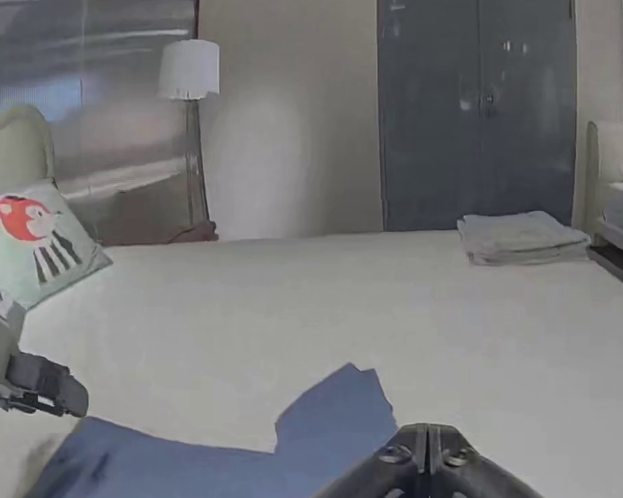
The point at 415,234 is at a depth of 110 cm.
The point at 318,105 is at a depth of 263 cm.
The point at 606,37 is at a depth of 194 cm.
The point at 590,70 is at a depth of 205 cm.
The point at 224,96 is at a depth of 276 cm.
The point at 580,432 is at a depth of 29 cm.
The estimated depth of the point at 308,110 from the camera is 265 cm.
